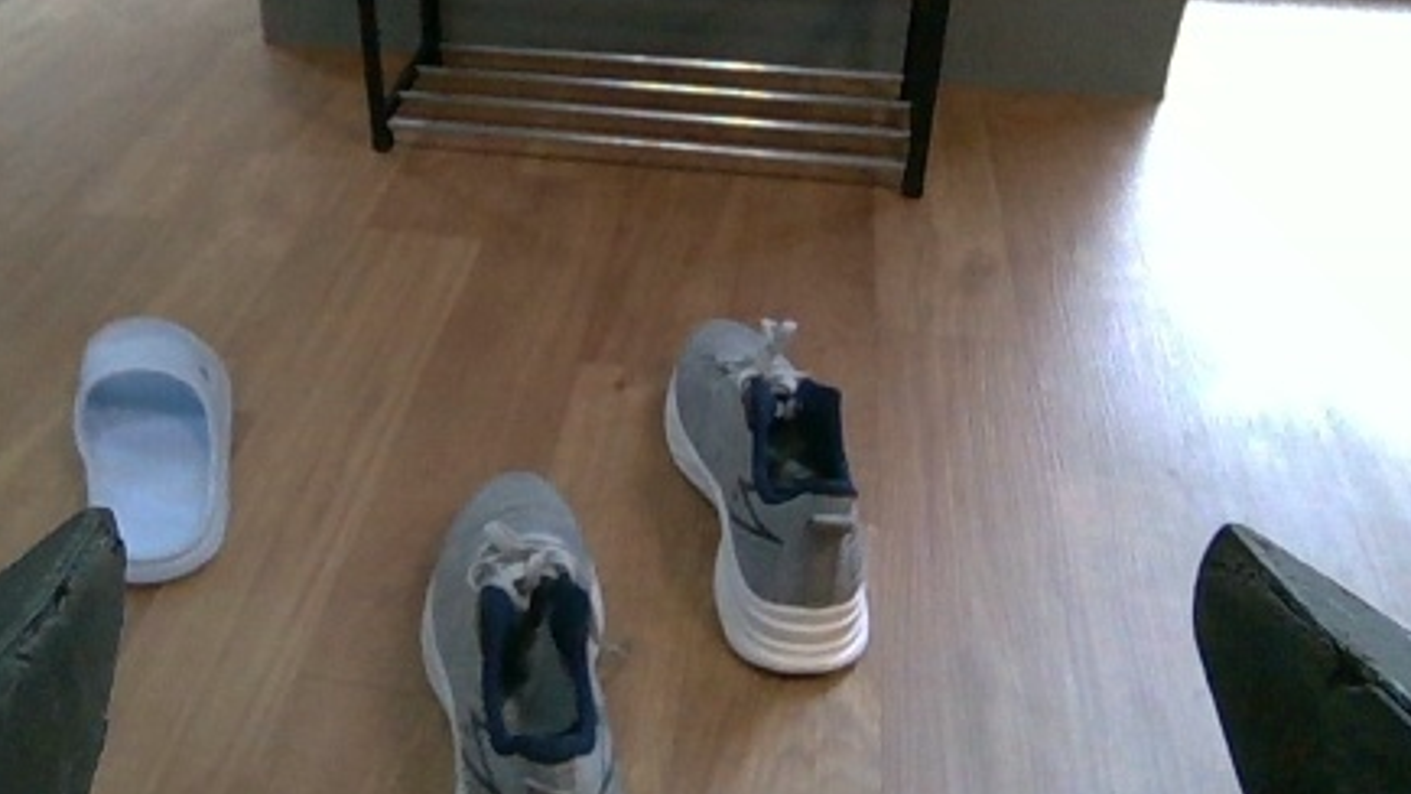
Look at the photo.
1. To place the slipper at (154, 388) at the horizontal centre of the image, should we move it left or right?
Right.
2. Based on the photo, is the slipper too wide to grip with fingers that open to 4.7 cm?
Yes.
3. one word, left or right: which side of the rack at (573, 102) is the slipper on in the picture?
Left.
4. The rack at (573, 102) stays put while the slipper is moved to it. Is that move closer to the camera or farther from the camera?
Farther.
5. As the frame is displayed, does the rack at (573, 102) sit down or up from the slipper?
Up.
